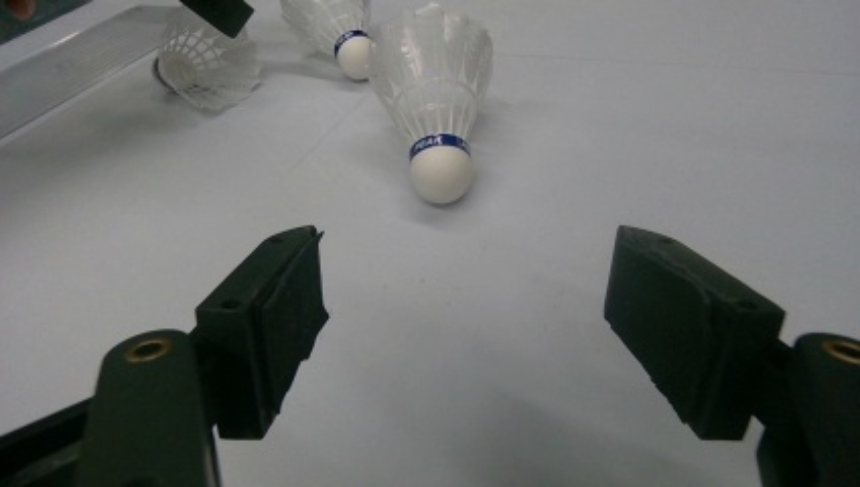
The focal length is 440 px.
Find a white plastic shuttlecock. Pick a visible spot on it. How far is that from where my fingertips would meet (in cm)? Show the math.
Where the fingertips would meet: pixel (464, 269), depth ~ 11.2 cm
White plastic shuttlecock: pixel (431, 49), depth ~ 18.4 cm
Forward = object depth - fingertip depth = 18.4 - 11.2 = 7.2 cm
Right of the fingertips ~ -0.8 cm
Down from the fingertips ~ -8.8 cm
Total distance = sqrt(forward**2 + right**2 + down**2) = sqrt(7.2**2 + (-0.8)**2 + (-8.8)**2) = 11.4 cm
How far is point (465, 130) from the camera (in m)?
0.186
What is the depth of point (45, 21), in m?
0.506
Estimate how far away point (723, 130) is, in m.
0.194
